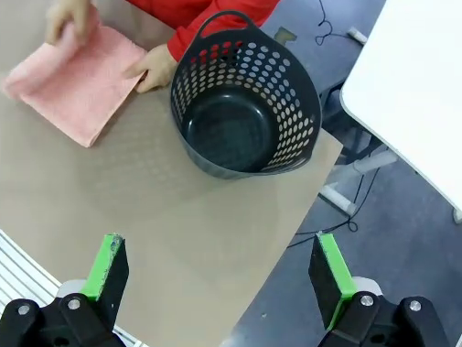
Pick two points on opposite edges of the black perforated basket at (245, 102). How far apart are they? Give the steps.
True size: about 26.1 cm
Opposite edges: (181, 58), (307, 159)
Apparent size = sqrt((307 - 181)^2 + (159 - 58)^2) = 161 px
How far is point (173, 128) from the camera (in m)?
0.690
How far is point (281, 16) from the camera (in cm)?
190.5
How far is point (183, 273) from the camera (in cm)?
62.8
